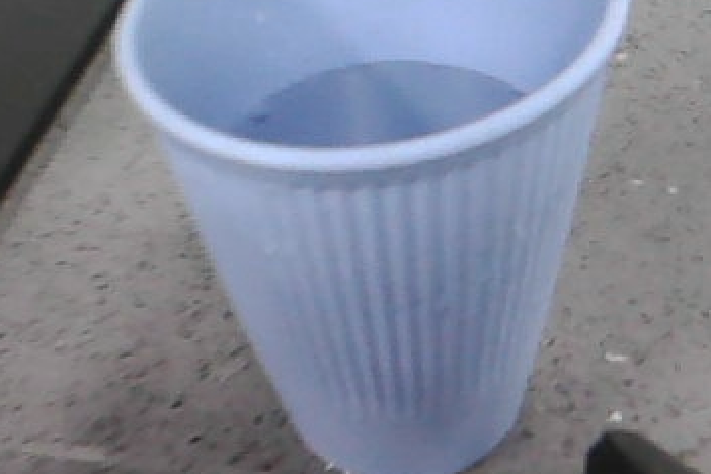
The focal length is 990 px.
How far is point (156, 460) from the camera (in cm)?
23.3
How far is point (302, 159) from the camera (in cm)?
13.7
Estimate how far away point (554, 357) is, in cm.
23.6
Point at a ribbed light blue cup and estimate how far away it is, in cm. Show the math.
Pixel: (387, 270)
Opposite edges: (136, 100), (569, 216)
Apparent size = √((569 − 136)² + (216 − 100)²) = 448 px
True size ≈ 7.4 cm
Distance from the camera = focal length × true size ÷ apparent size = 990 × 7.4 ÷ 448 = 16.4 cm
